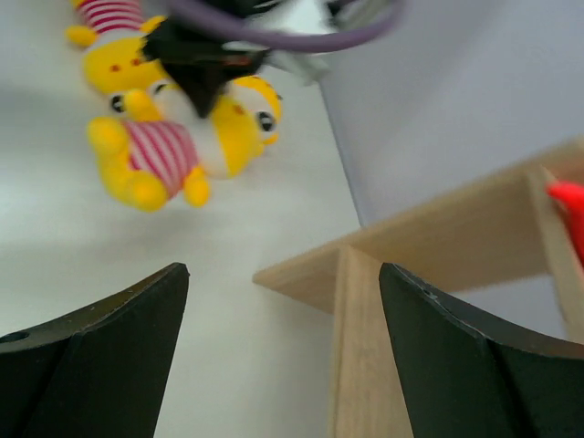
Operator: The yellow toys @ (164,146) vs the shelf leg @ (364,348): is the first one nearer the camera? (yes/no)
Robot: Yes.
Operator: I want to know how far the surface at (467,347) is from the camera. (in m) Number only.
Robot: 0.076
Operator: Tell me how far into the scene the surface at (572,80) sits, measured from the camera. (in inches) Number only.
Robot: 21.1
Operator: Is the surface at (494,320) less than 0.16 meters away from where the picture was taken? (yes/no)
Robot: Yes.
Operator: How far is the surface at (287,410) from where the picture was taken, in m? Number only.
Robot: 0.543
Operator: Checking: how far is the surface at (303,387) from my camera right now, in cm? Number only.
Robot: 57.4
